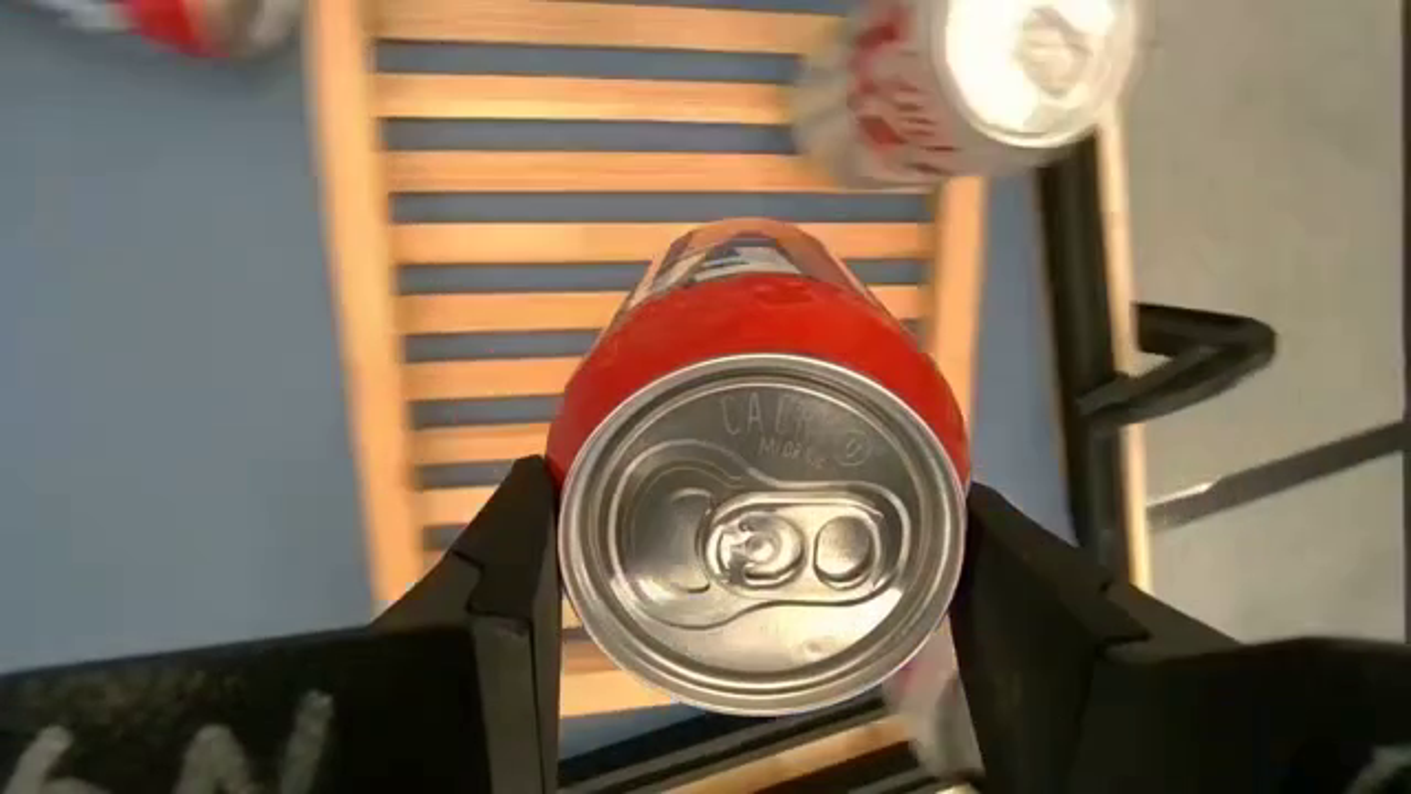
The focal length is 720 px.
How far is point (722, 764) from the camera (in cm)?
32.3
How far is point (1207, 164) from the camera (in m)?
1.251
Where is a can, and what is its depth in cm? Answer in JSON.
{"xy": [761, 459], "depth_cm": 8.8}
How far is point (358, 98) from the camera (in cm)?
25.0
